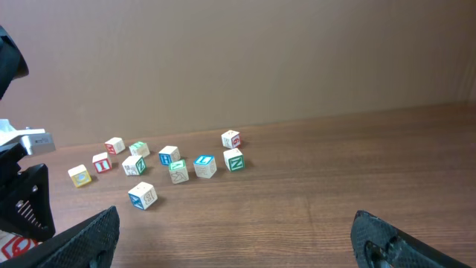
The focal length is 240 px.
<question>How far should the jaws open to grab the tree cube at (143, 194)? Give it in mm.</question>
<answer>43 mm</answer>
<question>Which lies at the greater depth: the green-lettered cube at (232, 155) or the tree cube at (143, 194)?</question>
<answer>The green-lettered cube</answer>
<question>Please report the distance between the lens and the red-lettered cube at (101, 160). Give it in mm.</question>
<answer>517 mm</answer>
